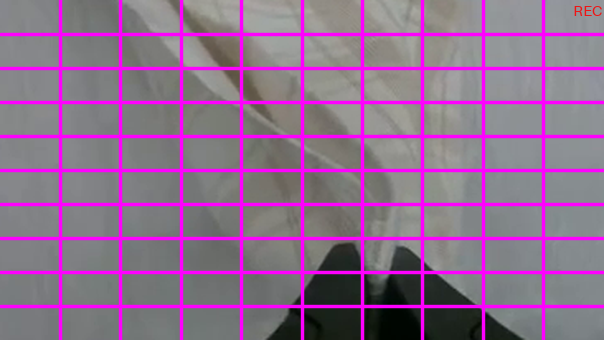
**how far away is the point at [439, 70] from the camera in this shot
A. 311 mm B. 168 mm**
A

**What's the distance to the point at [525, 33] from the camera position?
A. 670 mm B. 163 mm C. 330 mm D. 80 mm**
C

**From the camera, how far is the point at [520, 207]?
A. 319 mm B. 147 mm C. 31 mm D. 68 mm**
A

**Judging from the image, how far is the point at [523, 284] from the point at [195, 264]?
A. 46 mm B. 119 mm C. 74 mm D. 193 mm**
D

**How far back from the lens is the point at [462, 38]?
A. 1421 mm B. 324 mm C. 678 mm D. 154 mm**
B

